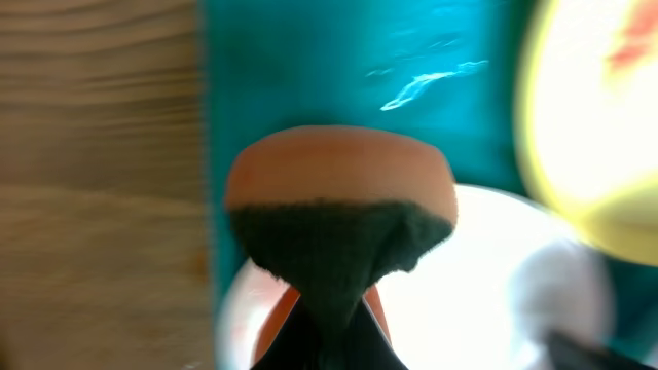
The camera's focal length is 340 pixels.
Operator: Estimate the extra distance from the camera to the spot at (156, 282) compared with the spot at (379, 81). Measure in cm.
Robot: 4.6
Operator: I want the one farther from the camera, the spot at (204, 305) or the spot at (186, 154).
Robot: spot at (204, 305)
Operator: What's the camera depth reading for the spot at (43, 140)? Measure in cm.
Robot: 15.2
